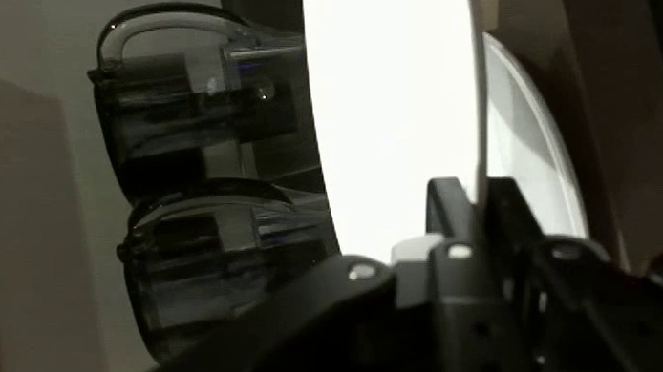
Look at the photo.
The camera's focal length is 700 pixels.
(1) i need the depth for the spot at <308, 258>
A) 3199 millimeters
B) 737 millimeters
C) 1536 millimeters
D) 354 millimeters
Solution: B
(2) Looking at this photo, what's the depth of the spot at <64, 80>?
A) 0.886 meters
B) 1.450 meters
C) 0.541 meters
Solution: A
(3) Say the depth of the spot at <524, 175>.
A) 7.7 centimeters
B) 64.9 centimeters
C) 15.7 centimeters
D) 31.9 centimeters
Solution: D
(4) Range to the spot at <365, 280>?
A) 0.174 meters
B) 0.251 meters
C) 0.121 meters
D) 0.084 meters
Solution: C
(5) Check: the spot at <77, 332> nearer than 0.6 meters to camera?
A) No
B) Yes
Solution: A
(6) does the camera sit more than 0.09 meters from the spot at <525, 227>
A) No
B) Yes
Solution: B
